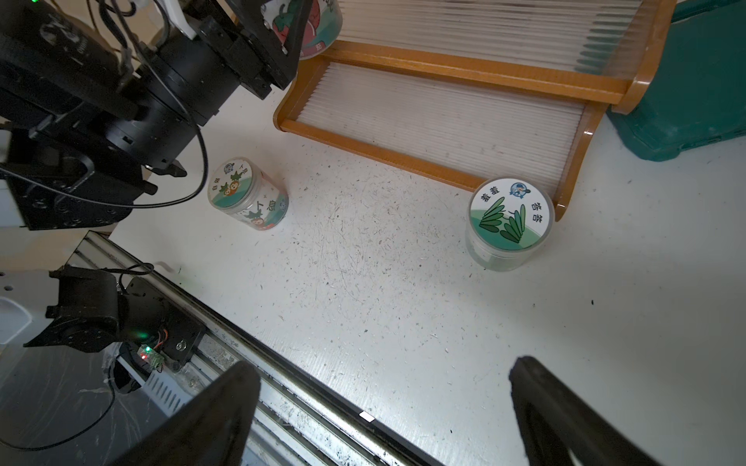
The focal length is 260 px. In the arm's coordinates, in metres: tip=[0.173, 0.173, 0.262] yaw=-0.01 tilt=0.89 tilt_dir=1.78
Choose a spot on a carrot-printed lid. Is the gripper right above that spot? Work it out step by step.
Carrot-printed lid: at (243, 190)
Where the gripper would land: (432, 355)
Gap right in the image ≈ -0.252 m
Gap up in the image ≈ 0.202 m
Image right, in the arm's axes = (cos(yaw), sin(yaw)) = (cos(-0.01), sin(-0.01)) = (1.000, -0.010)
Image up, in the arm's axes = (-sin(yaw), cos(yaw)) = (0.010, 1.000)
Move = gap right * image right + gap up * image up = -0.252 * (1.000, -0.010) + 0.202 * (0.010, 1.000) = (-0.250, 0.205) m
New position = tip + move = (0.173, 0.173) + (-0.250, 0.205) = (-0.077, 0.378) m
Distance to move = sqrt((-0.250)^2 + 0.205^2) = 0.323 m
Lined up (within 0.02 m)? 0.323 >= 0.02, so no
